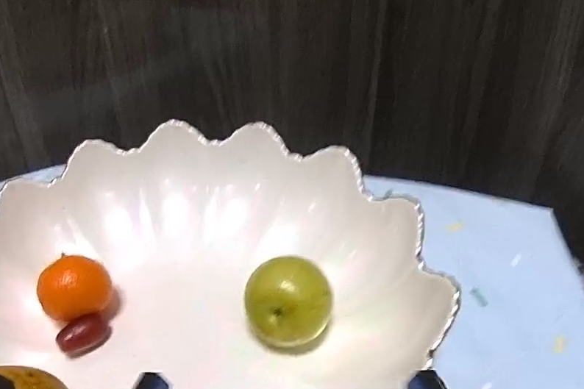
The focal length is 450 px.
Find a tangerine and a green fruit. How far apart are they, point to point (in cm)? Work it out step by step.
Tangerine: pixel (73, 285), depth ≈ 23.4 cm
Green fruit: pixel (286, 295), depth ≈ 22.7 cm
Gap across the image ≈ 11.9 cm
Depth gap = 23.4 - 22.7 = 0.7 cm
Total distance = √(gap across the image² + depth gap²) = √(11.9² + 0.7²) = 11.9 cm
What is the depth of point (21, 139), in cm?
41.1
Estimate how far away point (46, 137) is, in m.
0.42
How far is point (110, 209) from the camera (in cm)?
30.0
